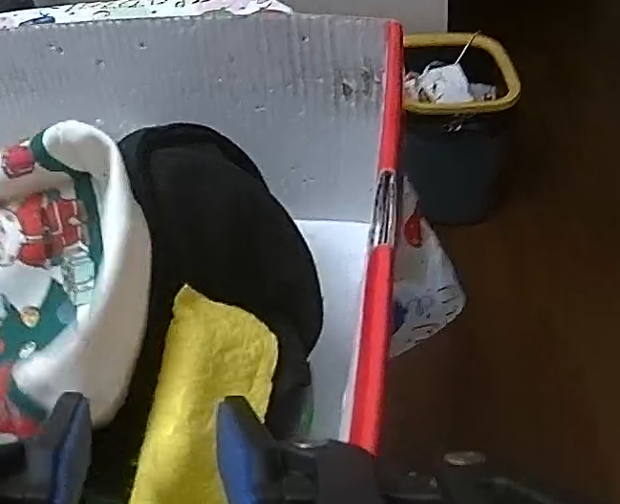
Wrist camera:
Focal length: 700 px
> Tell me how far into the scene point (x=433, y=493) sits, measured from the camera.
9.0 centimeters.
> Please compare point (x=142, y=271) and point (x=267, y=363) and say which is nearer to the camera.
Point (x=142, y=271) sits closer.
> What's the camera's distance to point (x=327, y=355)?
Estimated at 28.6 centimeters.
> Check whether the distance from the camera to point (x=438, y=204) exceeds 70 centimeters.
Yes
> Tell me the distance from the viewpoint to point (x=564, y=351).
That's 115.6 centimeters.
